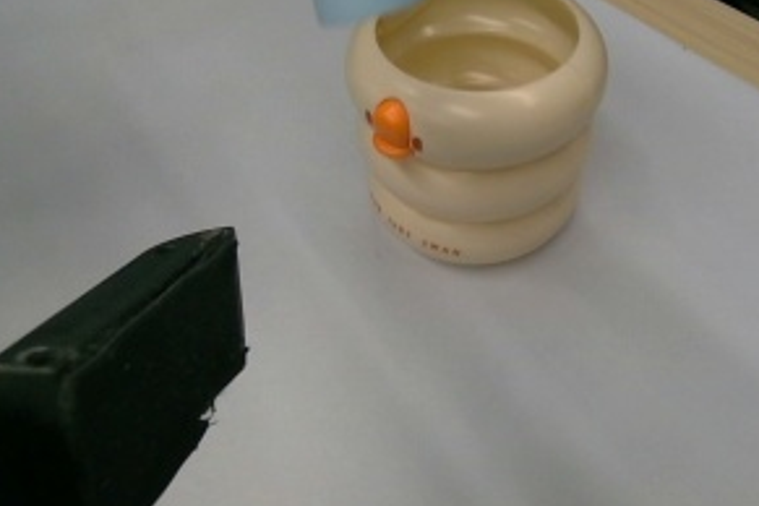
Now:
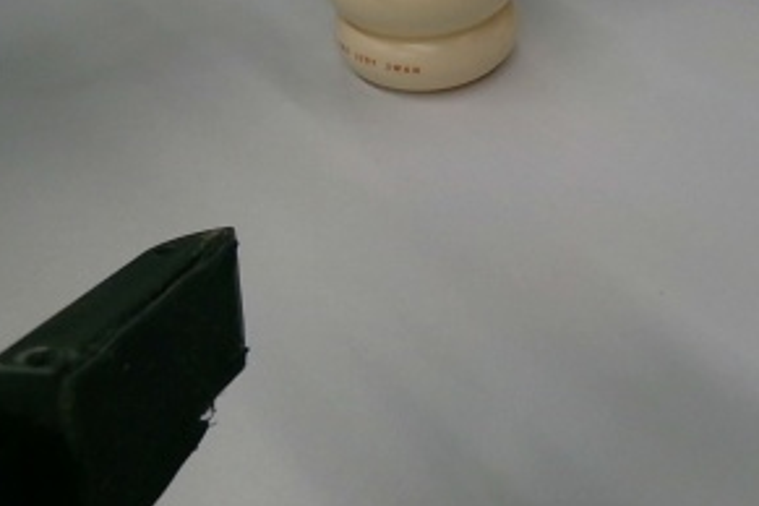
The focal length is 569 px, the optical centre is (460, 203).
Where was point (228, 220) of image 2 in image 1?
[228, 427]
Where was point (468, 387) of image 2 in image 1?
out of view
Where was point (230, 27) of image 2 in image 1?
[257, 127]
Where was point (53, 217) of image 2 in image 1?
hidden
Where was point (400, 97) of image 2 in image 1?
[435, 263]
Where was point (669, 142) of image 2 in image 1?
[739, 375]
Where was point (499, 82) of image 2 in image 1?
[549, 252]
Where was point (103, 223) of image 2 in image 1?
hidden
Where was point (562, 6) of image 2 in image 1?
[630, 139]
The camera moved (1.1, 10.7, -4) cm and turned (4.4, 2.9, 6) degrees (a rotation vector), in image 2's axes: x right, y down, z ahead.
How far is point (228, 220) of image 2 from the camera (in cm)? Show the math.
Same point in image 1: (228, 427)
Lens distortion: small
Corrected for the turn = (228, 427) rotated by (-4.4, -2.9, -6) degrees = (213, 511)
Shift in y = 511 - 220 = 291 px
Pixels from centre = 511 - 203 = 308 px
Depth = (focal length × move down - pixels from centre × move ahead) / shift = (569 × 10.7 - 308 × (-4)) / 291 = (6088.3 - (-1232)) / 291 = 7320.3 / 291 = 25.2 cm
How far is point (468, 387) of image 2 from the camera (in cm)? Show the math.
Same point in image 1: out of view, so can't triangulate
Depth ≈ 19.4 cm
